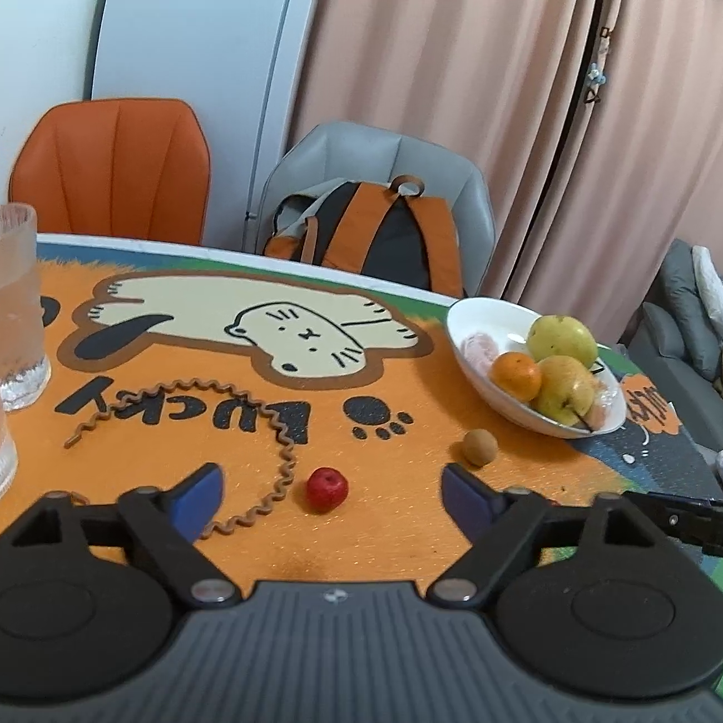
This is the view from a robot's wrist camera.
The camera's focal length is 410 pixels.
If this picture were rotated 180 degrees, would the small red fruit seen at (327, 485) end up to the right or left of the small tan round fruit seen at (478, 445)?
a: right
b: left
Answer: a
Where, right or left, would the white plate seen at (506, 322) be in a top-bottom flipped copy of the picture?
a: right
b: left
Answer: a
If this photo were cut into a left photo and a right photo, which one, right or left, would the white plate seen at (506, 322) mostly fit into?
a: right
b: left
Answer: a
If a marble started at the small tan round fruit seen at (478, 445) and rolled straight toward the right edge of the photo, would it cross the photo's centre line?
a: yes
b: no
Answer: b
